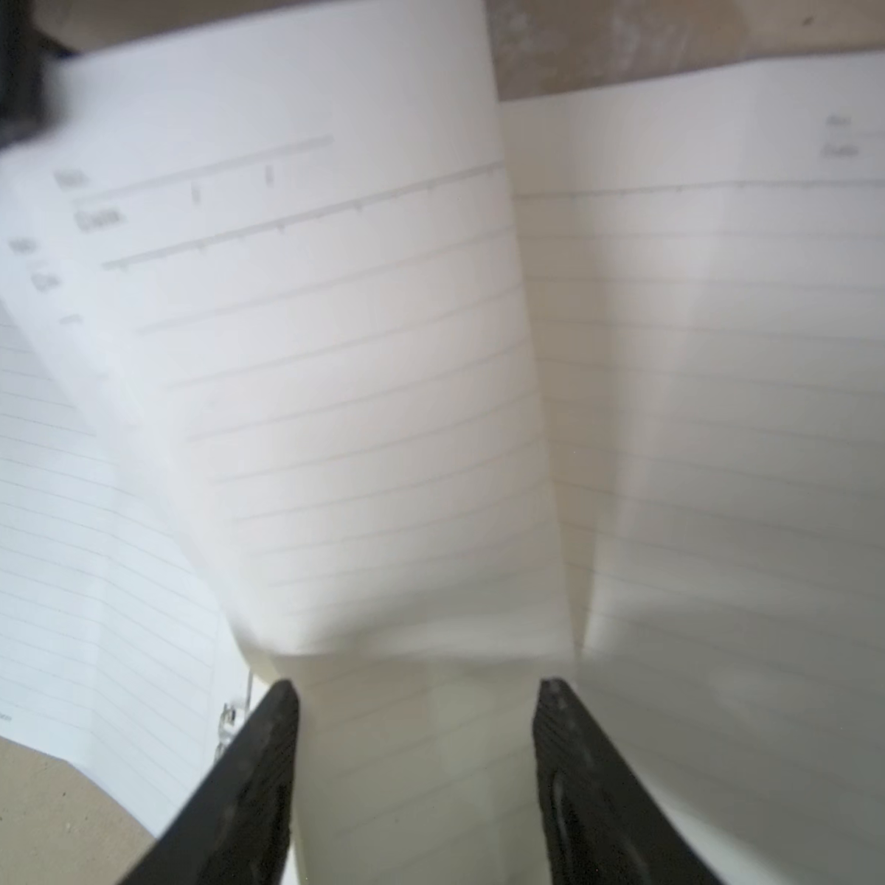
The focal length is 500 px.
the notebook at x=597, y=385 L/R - Right
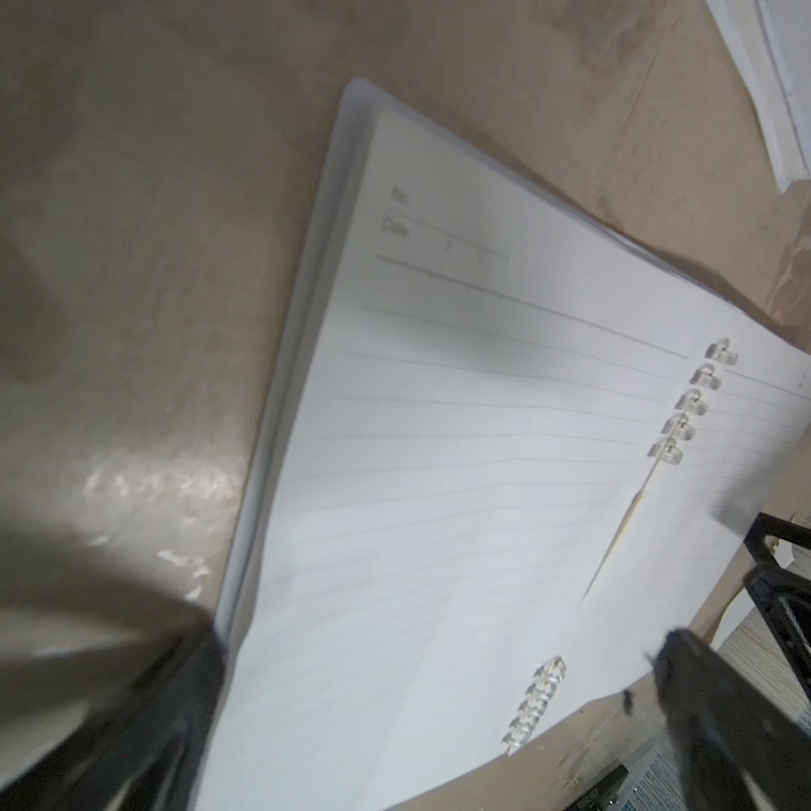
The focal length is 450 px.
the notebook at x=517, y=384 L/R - Right
